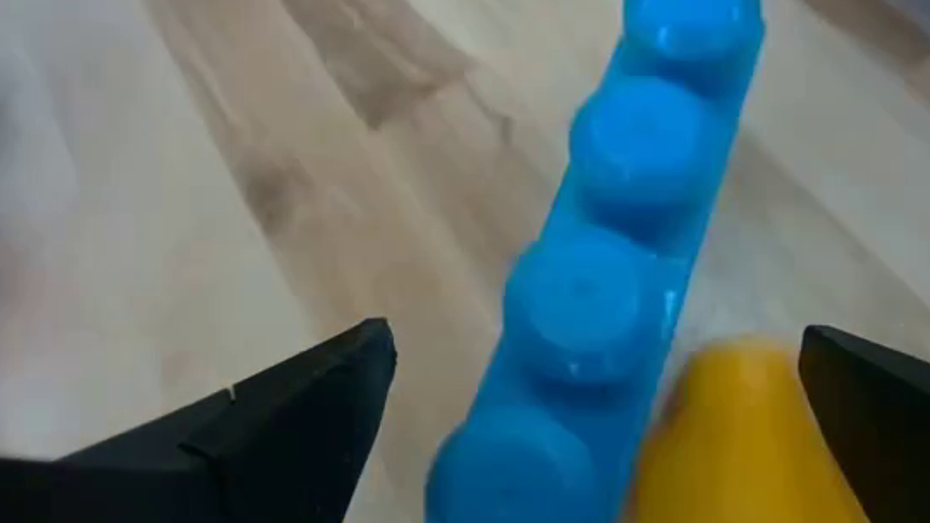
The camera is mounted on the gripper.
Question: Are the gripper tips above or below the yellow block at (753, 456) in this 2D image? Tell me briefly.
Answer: The gripper tips appear above the yellow block at (753, 456) in the 2D image.

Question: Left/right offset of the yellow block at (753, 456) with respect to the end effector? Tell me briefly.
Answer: Roughly 36 mm right for the yellow block at (753, 456).

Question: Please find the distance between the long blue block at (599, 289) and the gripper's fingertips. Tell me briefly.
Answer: roughly 22 mm

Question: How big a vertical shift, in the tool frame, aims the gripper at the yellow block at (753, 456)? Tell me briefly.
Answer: Approximately 32 mm down.

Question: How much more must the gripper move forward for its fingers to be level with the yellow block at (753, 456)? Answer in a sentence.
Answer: The yellow block at (753, 456) is 6 mm ahead.

